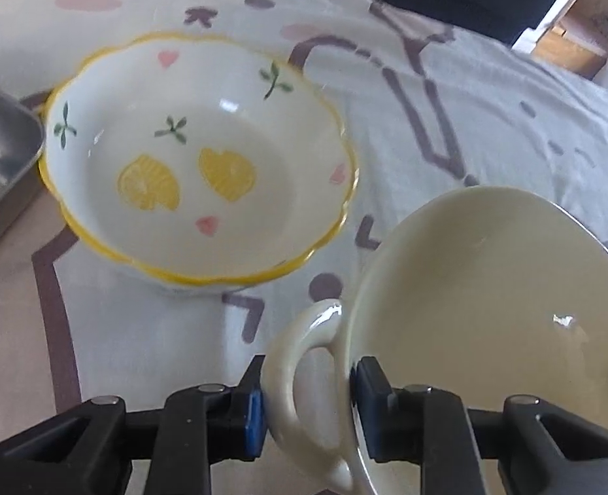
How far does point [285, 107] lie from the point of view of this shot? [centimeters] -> 26.9
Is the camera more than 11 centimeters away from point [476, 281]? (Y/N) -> Y
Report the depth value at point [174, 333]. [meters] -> 0.214
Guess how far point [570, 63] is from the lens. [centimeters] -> 233.2
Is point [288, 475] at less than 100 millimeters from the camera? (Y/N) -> N
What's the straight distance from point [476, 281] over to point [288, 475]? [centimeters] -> 11.8
